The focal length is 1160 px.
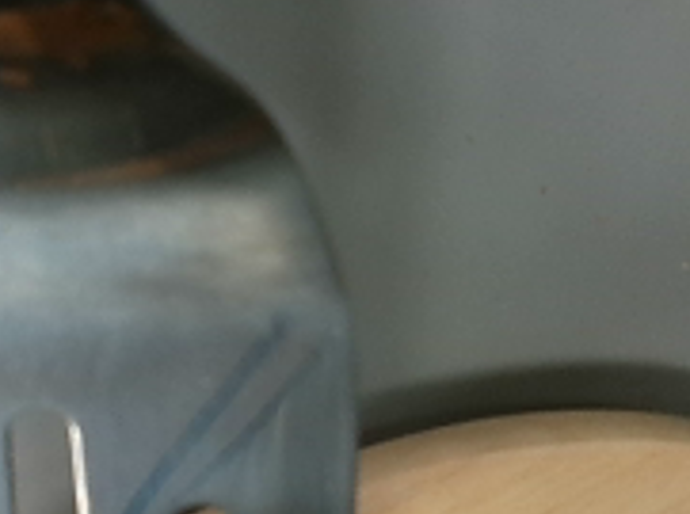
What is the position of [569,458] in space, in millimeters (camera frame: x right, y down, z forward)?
(28, 25, 149)

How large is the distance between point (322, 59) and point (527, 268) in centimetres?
4.1

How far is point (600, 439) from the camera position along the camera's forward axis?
15.0 centimetres

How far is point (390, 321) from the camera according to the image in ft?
0.51

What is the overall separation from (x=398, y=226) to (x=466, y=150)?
0.043 ft

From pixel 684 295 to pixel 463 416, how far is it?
3.5 cm

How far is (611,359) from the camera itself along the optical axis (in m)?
0.17

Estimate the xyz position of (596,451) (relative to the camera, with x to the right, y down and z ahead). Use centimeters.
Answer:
(3.1, 2.4, 15.0)

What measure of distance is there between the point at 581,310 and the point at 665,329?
0.01 meters

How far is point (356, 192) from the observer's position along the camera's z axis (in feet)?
0.49

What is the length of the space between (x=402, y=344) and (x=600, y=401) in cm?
3.1

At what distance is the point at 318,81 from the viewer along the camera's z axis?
14.2 centimetres

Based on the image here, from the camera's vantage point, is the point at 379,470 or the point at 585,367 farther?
the point at 585,367

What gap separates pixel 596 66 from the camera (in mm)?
150

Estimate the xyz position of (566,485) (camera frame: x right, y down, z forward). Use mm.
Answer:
(28, 29, 150)

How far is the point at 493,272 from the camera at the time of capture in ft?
0.52

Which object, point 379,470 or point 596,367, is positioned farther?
point 596,367

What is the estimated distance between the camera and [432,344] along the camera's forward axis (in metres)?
0.16

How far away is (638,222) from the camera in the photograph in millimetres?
159

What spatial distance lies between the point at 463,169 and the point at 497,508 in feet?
0.14
